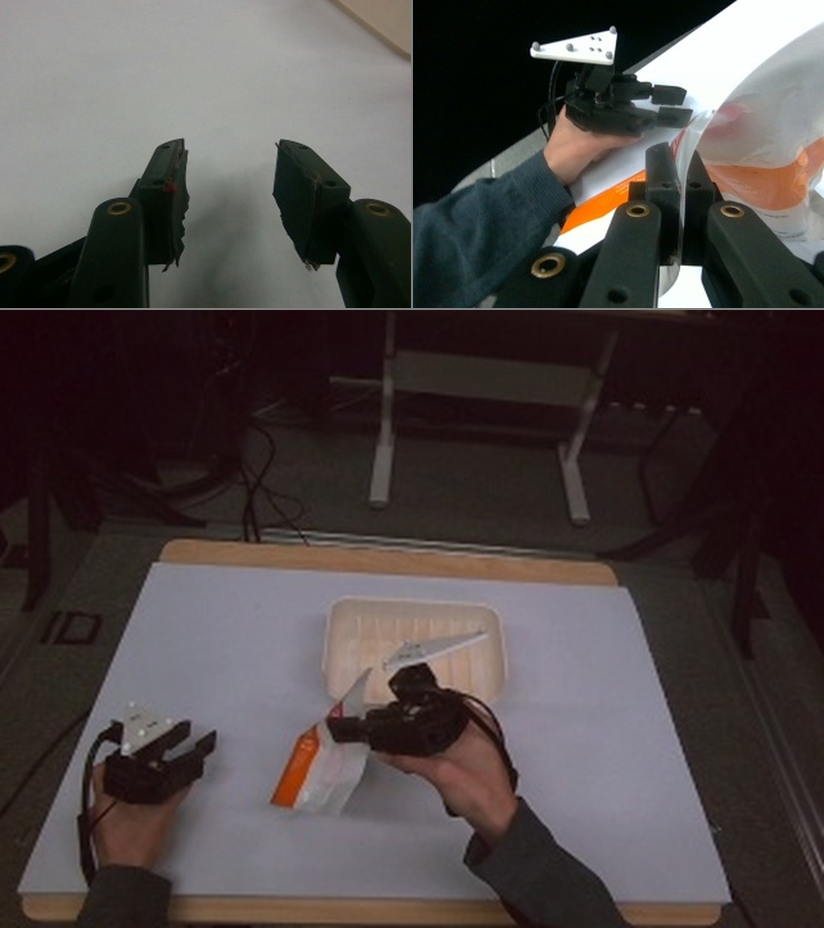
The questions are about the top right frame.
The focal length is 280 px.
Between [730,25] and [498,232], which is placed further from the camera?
[730,25]

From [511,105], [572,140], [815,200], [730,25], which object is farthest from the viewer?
[511,105]

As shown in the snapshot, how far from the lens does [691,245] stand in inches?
3.23

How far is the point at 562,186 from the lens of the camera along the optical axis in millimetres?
336

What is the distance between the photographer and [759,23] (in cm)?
38.8

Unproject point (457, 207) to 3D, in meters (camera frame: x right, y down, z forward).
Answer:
(-0.187, 0.062, 0.341)

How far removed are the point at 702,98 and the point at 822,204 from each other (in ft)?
0.623

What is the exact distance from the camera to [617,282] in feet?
0.166

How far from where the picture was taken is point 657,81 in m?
0.421

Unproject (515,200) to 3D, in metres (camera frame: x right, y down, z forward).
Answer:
(-0.119, 0.054, 0.334)

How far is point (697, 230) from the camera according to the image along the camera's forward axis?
8.1 centimetres

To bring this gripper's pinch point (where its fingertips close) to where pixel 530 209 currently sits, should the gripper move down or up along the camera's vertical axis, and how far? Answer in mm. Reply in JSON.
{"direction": "down", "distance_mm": 59}

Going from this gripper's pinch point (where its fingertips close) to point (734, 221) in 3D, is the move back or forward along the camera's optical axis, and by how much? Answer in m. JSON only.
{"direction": "back", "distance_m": 0.046}

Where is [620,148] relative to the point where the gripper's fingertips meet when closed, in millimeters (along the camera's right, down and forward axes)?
(-15, -14, 268)

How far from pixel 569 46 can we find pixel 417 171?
1.321 m

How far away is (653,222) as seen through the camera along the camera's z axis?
0.068 m

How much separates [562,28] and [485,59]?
0.300m

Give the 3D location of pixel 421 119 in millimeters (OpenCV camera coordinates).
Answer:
(-741, -129, 1112)

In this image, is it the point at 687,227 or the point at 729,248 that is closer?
the point at 729,248

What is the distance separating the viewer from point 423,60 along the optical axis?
96.9cm

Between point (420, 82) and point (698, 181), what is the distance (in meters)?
1.193

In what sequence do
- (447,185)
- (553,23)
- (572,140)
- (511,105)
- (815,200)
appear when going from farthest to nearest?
(447,185), (511,105), (553,23), (572,140), (815,200)

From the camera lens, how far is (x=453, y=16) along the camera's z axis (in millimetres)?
908

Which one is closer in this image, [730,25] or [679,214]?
[679,214]

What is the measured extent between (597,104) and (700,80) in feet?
0.558

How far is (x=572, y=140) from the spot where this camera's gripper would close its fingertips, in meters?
0.225

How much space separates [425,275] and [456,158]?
43.60 inches
